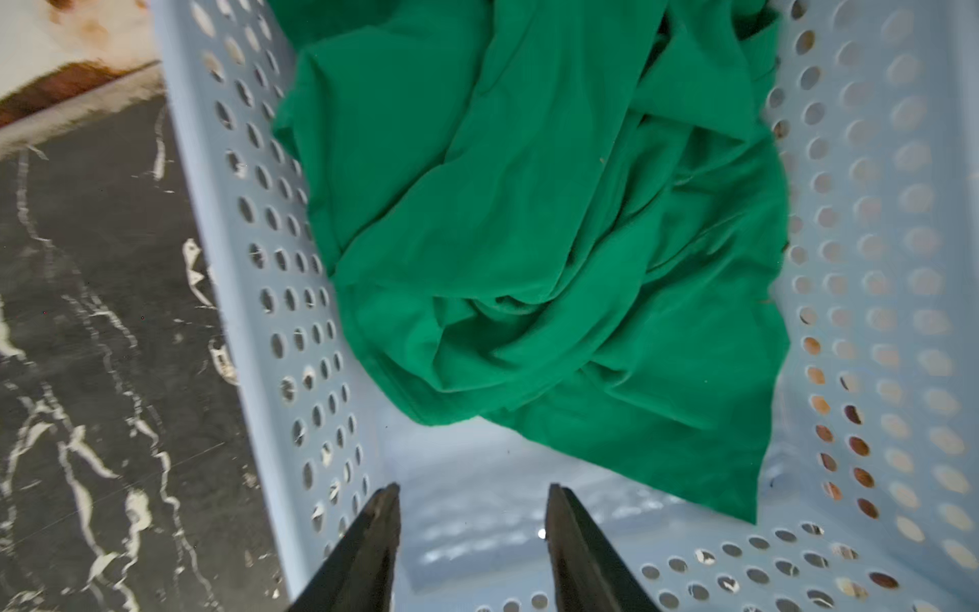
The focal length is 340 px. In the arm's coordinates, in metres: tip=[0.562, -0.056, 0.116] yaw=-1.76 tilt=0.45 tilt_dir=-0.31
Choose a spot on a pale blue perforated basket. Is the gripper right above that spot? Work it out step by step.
Pale blue perforated basket: pixel (865, 536)
Going straight down, the gripper lands at: (467, 413)
Offset right in the image ≈ 0.197 m
Offset up in the image ≈ -0.053 m
Image right, in the arm's axes = (cos(yaw), sin(yaw)) = (cos(-1.76), sin(-1.76)) = (-0.188, -0.982)
Image up, in the arm's axes = (-sin(yaw), cos(yaw)) = (0.982, -0.188)
Move = offset right * image right + offset up * image up = 0.197 * (-0.188, -0.982) + (-0.053) * (0.982, -0.188) = (-0.089, -0.183) m
Target = tip + move = (0.562, -0.056) + (-0.089, -0.183) = (0.473, -0.239) m
Distance to move = sqrt((-0.089)^2 + (-0.183)^2) = 0.203 m
Lined up (within 0.02 m)? 0.203 >= 0.02, so no
